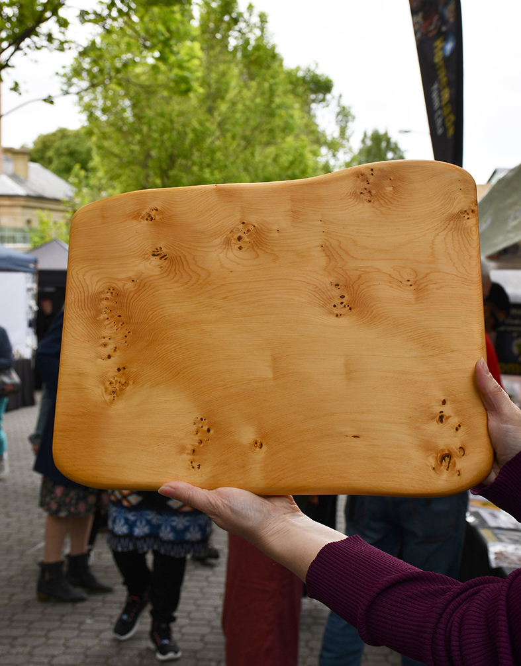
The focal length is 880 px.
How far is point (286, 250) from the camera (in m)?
2.052
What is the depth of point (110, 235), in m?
2.097
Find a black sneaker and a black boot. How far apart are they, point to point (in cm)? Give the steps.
Black sneaker: at (130, 617), depth ~ 352.4 cm
Black boot: at (56, 584), depth ~ 380.8 cm
Gap in the image plane ~ 36.7 cm
Depth gap = 380.8 - 352.4 = 28.4 cm
Total distance = sqrt(gap in the image plane**2 + depth gap**2) = sqrt(36.7**2 + 28.4**2) = 46.4 cm
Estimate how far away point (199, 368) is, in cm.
205.0
